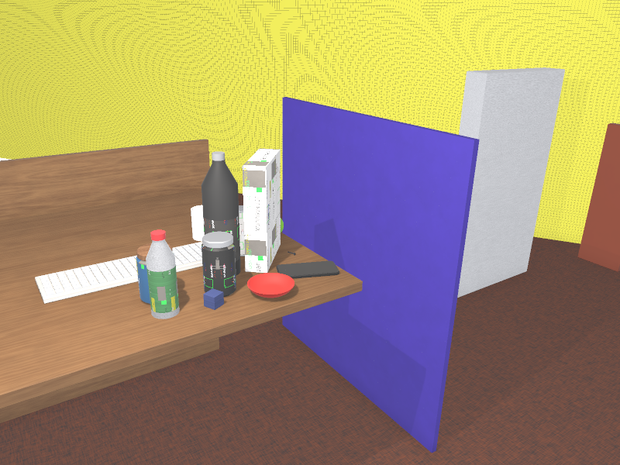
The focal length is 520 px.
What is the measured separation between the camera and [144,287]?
117.0 cm

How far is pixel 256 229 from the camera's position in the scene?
4.287ft

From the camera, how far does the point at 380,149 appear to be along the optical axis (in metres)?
1.687

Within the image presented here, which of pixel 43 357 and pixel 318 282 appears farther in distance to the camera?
pixel 318 282

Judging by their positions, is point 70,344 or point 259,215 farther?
point 259,215

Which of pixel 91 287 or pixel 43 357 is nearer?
pixel 43 357

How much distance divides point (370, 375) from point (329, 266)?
0.778 metres

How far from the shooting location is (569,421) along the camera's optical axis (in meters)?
1.923

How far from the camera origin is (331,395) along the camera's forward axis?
6.676 feet

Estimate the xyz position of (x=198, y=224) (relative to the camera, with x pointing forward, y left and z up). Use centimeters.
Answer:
(151.9, 32.5, 2.4)

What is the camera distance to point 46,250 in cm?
145.3

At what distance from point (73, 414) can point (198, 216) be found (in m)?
0.982

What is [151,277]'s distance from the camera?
109.8 centimetres

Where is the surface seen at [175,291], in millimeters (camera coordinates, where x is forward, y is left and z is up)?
(1128, 290, -126)

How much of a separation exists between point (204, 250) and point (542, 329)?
1.942m

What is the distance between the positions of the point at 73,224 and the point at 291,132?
0.900 metres

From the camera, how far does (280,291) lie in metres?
1.247
